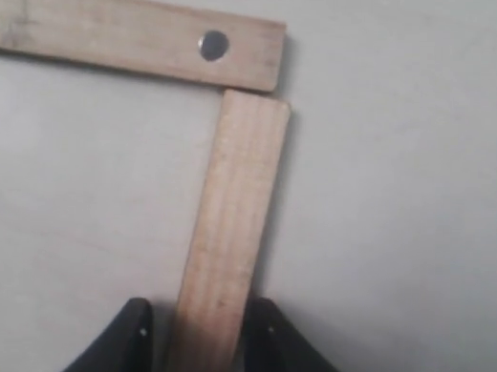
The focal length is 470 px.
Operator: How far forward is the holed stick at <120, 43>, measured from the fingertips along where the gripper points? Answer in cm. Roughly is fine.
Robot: Around 2 centimetres.
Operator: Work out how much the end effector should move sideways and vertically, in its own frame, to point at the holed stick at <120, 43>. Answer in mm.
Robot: It's 20 millimetres left and 70 millimetres up in the gripper's frame.
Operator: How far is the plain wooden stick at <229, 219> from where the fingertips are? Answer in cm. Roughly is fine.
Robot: Around 3 centimetres.
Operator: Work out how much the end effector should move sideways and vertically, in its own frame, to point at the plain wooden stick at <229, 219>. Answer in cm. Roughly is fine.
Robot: Right 1 centimetre, then up 3 centimetres.
